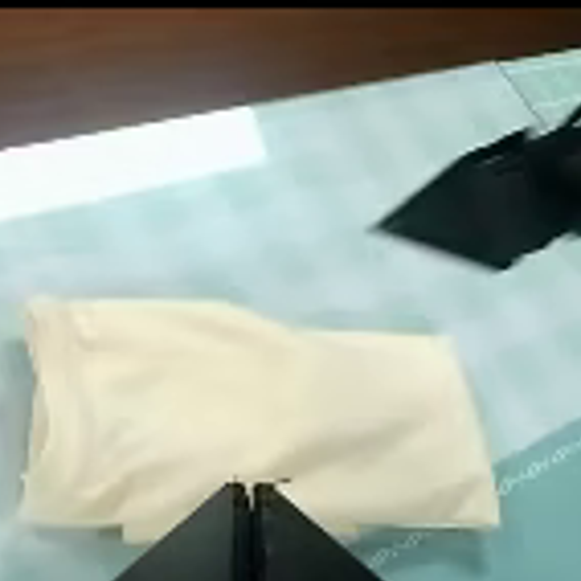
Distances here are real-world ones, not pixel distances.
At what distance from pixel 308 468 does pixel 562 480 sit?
0.227m

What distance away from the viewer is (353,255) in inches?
31.94

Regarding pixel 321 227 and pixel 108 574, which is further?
pixel 321 227

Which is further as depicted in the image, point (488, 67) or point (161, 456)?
point (488, 67)

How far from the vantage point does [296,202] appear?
2.689 feet

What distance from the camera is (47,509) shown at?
57.5 cm

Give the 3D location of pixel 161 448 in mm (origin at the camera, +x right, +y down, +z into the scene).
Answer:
(-83, 102, 628)

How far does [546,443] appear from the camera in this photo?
30.80 inches

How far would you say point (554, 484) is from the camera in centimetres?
76.1

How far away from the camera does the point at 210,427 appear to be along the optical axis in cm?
65.3

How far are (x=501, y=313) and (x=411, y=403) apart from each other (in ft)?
0.547

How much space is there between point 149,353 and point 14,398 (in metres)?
0.099

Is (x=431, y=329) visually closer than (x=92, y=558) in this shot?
No

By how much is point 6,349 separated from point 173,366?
112mm

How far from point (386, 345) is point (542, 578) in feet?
0.671

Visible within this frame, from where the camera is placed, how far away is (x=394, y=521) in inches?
26.03

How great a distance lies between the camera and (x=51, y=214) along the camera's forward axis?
2.329 ft

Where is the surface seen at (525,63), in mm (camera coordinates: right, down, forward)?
(255, -246, 1098)

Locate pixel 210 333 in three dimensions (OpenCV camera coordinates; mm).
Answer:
(-57, 31, 697)

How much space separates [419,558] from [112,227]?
1.064ft

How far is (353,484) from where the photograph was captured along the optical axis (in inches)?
26.10
